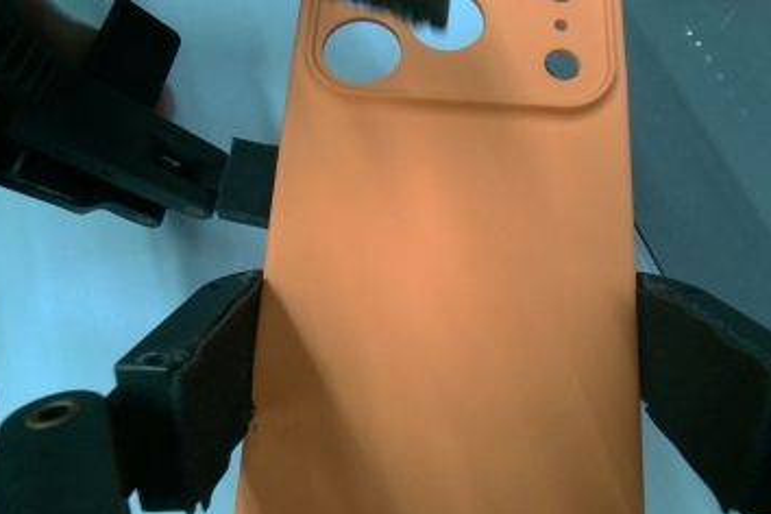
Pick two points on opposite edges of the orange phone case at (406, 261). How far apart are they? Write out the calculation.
True span ≈ 6.4 cm
Edges: (266, 261), (632, 261)
Apparent span = 632 - 266 = 366 px
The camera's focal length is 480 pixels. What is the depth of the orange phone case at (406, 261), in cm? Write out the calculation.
Distance = focal length × true span / apparent span = 480 × 6.4 / 366 = 8.4 cm
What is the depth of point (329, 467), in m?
0.077
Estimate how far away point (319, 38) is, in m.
0.090
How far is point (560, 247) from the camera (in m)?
0.082
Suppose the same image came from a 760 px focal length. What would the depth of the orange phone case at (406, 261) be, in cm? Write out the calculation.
Distance = focal length × true span / apparent span = 760 × 6.4 / 366 = 13.3 cm
